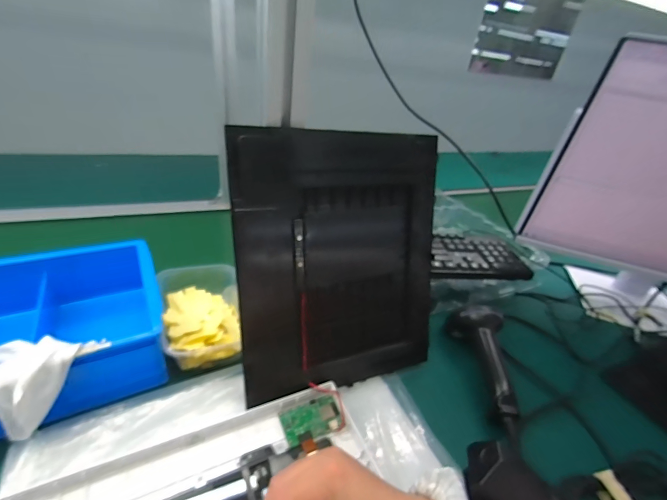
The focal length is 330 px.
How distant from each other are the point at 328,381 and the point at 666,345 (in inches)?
21.34

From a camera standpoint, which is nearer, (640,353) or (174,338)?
(174,338)

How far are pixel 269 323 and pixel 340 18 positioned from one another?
57.8cm

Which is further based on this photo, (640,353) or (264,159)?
(640,353)

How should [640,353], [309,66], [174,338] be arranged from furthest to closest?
[309,66] → [640,353] → [174,338]

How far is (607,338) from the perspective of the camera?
20.87 inches

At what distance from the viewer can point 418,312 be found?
1.419ft

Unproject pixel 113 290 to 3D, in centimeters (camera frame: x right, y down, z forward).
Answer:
(-31.5, 5.8, 47.9)

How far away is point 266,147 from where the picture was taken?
0.307 meters

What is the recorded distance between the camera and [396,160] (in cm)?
37.5

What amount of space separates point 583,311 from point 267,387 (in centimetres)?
53.6

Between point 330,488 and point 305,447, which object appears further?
point 305,447

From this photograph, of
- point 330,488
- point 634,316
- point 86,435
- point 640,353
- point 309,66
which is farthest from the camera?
point 309,66

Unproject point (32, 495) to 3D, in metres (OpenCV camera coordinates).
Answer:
(-0.245, 0.200, 0.272)

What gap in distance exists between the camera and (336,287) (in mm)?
378

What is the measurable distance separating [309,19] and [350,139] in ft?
1.425

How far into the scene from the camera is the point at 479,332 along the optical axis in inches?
17.88

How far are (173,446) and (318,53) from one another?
67.8cm

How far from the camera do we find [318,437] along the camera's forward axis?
345 mm

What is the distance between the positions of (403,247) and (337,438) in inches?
8.82

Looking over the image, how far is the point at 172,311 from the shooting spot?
449 mm

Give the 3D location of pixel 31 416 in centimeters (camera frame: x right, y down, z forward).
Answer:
(-26.7, 14.8, 29.5)

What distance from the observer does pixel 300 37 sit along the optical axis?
2.129 feet
